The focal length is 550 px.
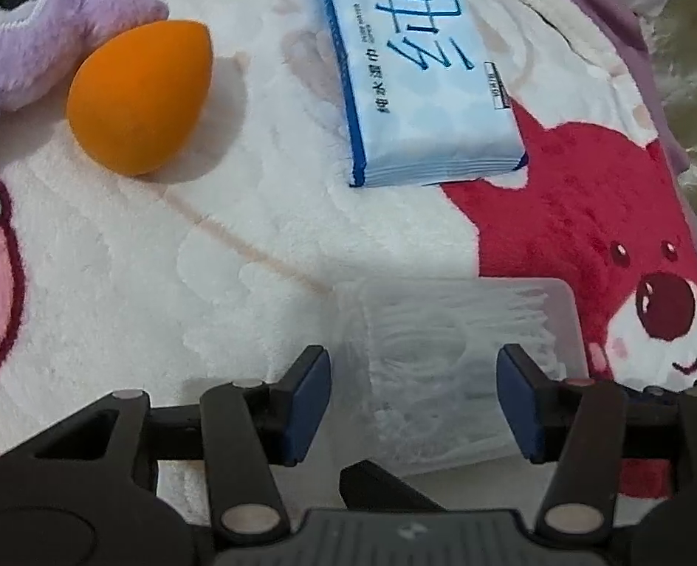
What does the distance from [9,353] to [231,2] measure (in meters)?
0.151

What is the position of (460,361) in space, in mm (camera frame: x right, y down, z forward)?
(33, 24, 162)

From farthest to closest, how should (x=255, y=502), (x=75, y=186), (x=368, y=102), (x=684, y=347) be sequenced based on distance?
1. (x=684, y=347)
2. (x=368, y=102)
3. (x=75, y=186)
4. (x=255, y=502)

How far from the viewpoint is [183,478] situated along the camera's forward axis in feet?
0.449

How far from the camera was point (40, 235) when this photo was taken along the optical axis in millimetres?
140

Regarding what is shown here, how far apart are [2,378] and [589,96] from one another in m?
0.303

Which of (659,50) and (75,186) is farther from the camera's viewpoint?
(659,50)

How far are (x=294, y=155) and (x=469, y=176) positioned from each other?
75 mm

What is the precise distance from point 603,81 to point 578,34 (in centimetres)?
3.4

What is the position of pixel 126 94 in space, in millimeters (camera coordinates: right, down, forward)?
(-61, -49, 135)

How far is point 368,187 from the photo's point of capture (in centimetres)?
19.7

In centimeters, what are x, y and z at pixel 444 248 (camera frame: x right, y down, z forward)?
(3.5, -1.3, 20.0)

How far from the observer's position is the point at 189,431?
0.095m

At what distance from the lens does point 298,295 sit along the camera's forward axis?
171 millimetres

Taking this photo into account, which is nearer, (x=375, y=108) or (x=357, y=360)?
(x=357, y=360)

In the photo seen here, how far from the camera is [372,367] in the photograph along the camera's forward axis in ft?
0.502

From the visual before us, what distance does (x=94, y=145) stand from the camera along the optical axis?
142mm

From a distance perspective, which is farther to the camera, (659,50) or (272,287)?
(659,50)

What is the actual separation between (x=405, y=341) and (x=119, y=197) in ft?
0.311

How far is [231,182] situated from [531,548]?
0.477 feet

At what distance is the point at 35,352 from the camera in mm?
130

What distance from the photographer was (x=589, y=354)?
0.213m

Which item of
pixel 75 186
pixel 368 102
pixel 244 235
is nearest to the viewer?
pixel 75 186
